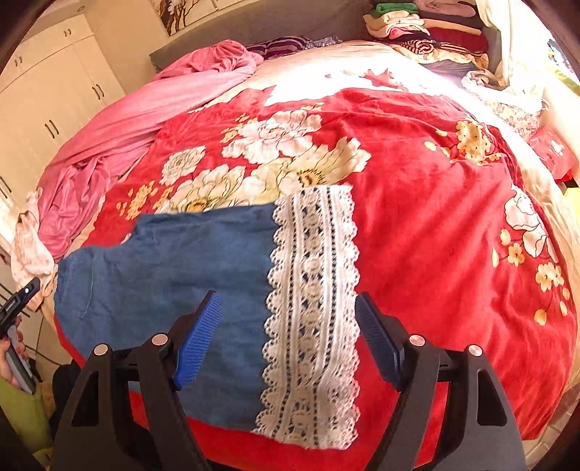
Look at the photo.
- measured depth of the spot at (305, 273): 16.4 cm
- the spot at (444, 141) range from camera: 21.7 cm
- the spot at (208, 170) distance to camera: 33.0 cm
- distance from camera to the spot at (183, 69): 80.6 cm
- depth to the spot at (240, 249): 19.1 cm
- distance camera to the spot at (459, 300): 12.3 cm
